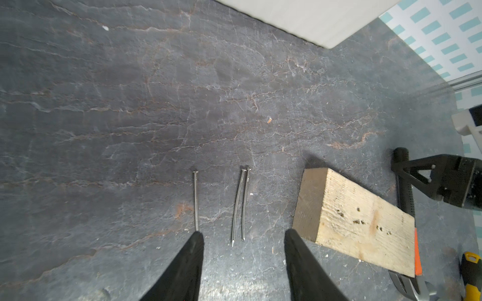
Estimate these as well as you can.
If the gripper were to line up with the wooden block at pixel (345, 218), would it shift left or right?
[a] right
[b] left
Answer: a
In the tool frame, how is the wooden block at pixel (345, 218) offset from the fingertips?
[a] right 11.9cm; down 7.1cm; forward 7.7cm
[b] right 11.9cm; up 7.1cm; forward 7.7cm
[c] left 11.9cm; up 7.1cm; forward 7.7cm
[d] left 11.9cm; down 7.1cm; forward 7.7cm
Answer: a
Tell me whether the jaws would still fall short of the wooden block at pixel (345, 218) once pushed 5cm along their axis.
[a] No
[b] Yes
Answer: b
